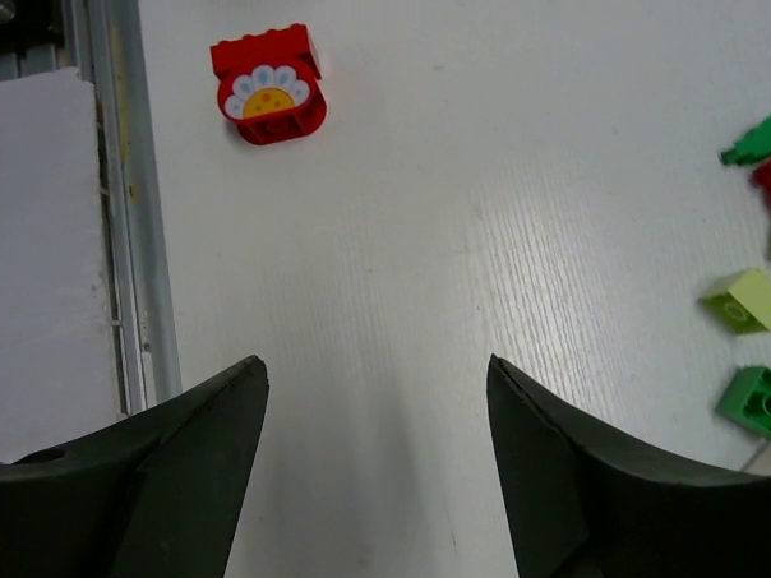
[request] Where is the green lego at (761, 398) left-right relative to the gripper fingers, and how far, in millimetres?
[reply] 205 millimetres to the right
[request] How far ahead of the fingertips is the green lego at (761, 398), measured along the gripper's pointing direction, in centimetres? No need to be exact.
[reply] 5 centimetres
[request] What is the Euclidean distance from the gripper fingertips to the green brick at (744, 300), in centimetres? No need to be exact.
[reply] 23 centimetres
